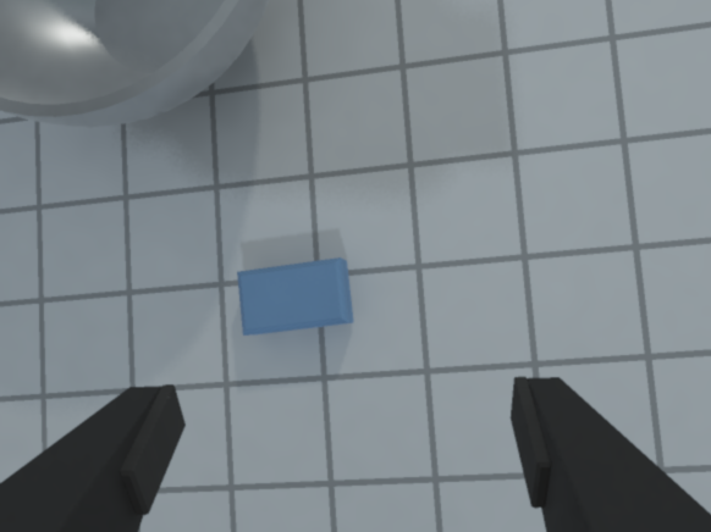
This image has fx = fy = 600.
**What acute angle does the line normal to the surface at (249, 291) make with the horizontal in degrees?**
90

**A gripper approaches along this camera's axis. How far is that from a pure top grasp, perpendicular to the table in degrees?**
13

